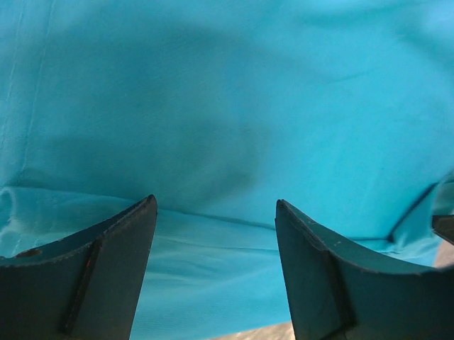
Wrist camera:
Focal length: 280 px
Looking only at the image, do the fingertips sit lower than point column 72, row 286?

No

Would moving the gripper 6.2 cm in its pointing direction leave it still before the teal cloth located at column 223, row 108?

No

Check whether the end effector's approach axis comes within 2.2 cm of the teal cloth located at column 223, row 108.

No

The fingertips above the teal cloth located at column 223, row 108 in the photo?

No

